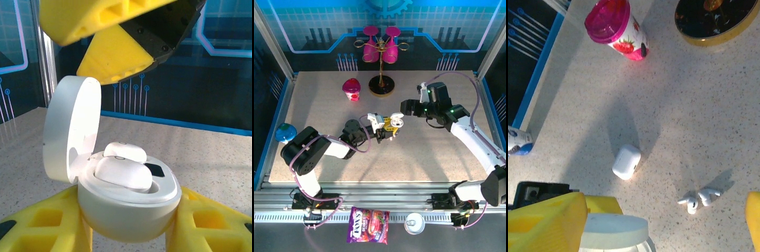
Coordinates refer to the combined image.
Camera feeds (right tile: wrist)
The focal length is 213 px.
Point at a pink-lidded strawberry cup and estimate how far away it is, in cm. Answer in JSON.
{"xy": [618, 33], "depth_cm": 36.2}
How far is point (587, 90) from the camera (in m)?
0.52
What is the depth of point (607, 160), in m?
0.42
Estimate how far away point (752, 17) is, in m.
0.34
